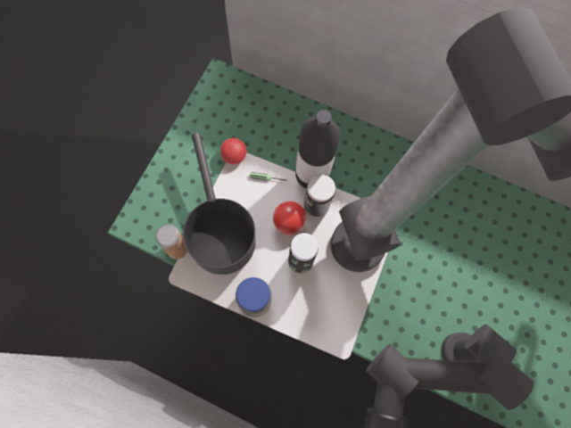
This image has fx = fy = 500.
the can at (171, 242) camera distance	1.10 m
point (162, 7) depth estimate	2.51 m
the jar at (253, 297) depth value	1.10 m
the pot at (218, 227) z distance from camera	1.25 m
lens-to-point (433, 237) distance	1.26 m
